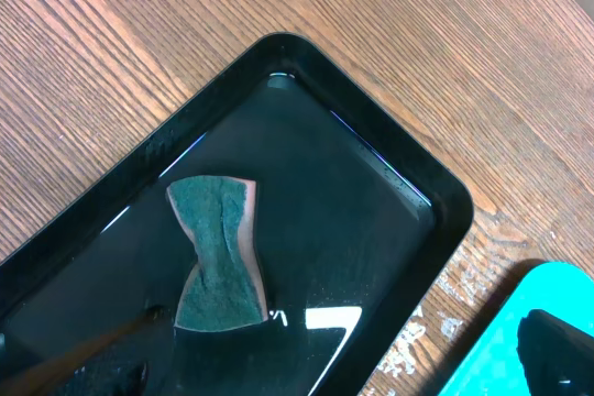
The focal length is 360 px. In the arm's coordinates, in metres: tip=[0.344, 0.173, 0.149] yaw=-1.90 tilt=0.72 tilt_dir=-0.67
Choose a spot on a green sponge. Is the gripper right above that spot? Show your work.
Green sponge: at (220, 255)
Spot straight below the gripper: (281, 295)
Offset right in the image ≈ -0.039 m
Offset up in the image ≈ 0.024 m
Image right, in the arm's axes = (cos(yaw), sin(yaw)) = (cos(-1.90), sin(-1.90)) = (-0.323, -0.946)
Image up, in the arm's axes = (-sin(yaw), cos(yaw)) = (0.946, -0.323)
Move = offset right · image right + offset up · image up = -0.039 · (-0.323, -0.946) + 0.024 · (0.946, -0.323) = (0.035, 0.029) m
New position = tip + move = (0.344, 0.173) + (0.035, 0.029) = (0.379, 0.202) m
Length of the move = √(0.035² + 0.029²) = 0.045 m
Lined up (within 0.02 m)? 0.045 ≥ 0.02, so no
